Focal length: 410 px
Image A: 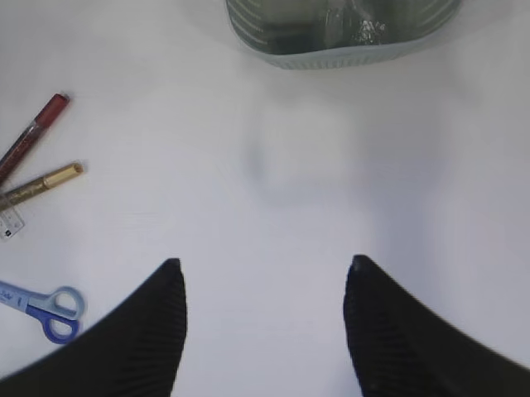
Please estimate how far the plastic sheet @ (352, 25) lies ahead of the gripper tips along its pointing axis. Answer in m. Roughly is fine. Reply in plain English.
Looking down the gripper's axis, the fingertips are behind the plastic sheet @ (352, 25) by 0.24 metres.
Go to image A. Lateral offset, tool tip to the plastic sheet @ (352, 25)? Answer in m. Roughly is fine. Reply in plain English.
Taken left-right from the claw, the plastic sheet @ (352, 25) is located 0.08 metres right.
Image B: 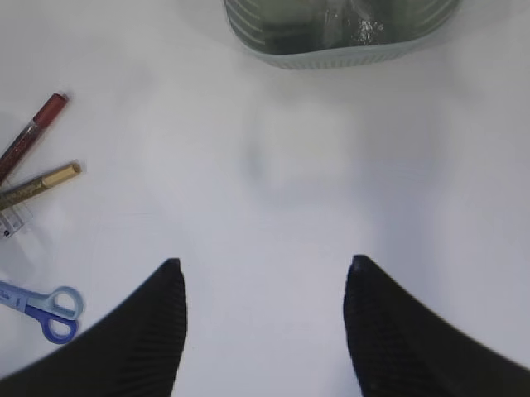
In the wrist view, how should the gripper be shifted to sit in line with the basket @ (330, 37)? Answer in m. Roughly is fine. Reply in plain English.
Before approaching the basket @ (330, 37), the arm must first move 0.06 metres right and 0.04 metres up.
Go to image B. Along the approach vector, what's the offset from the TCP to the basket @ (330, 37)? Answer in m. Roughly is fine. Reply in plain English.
The forward distance from the fingertips along the gripper's pointing direction to the basket @ (330, 37) is 0.26 metres.
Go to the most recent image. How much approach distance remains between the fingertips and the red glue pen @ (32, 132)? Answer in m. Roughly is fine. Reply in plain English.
The red glue pen @ (32, 132) lies ahead of the gripper tips, along the gripper axis, by 0.27 metres.
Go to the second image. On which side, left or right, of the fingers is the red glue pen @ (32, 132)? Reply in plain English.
The red glue pen @ (32, 132) lies to the gripper's left.
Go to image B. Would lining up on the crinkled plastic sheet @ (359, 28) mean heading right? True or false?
true
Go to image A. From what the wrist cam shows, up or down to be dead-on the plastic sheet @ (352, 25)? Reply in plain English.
To point right at the plastic sheet @ (352, 25), the image-frame shift for the gripper is up.
